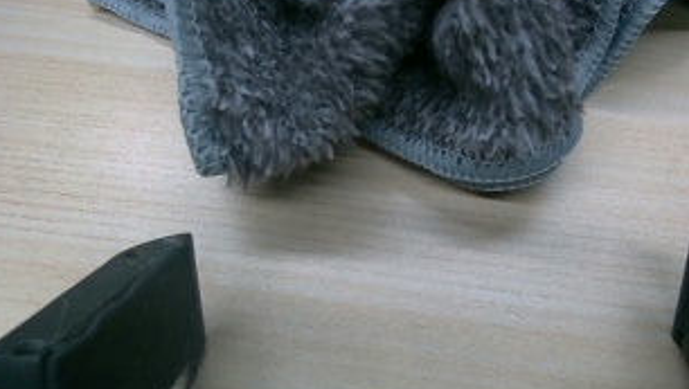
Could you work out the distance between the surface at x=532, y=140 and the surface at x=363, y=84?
~1.3 inches
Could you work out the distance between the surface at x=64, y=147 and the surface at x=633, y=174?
~5.4 inches
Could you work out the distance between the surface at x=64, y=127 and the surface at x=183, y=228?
~1.8 inches
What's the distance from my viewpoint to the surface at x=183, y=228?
~4.4 inches
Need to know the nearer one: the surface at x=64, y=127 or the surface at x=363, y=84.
the surface at x=363, y=84
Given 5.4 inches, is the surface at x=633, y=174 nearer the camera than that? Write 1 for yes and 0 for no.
1
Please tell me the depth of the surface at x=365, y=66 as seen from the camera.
~3.4 inches
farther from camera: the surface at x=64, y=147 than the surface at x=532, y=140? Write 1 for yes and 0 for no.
1
